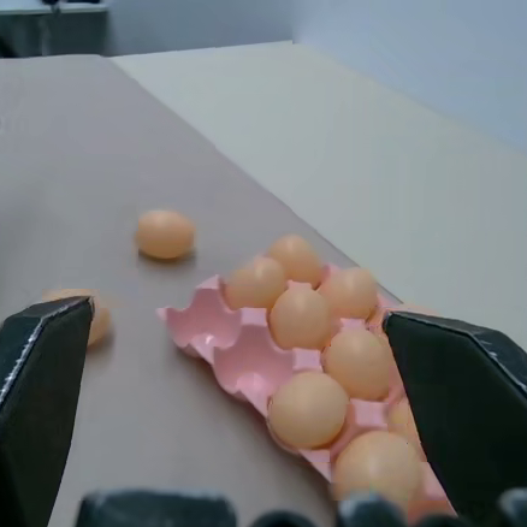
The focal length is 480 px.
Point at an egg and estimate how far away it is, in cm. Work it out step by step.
Location: (307, 408)
Edges: (280, 440), (336, 383)
Apparent span = sqrt((336 - 280)^2 + (440 - 383)^2) = 80 px
Physical span ≈ 4.2 cm
Depth = focal length * physical span / apparent span = 480 * 4.2 / 80 = 25.2 cm
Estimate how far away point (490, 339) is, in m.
0.07
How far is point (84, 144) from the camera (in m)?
0.51
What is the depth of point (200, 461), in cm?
26.8
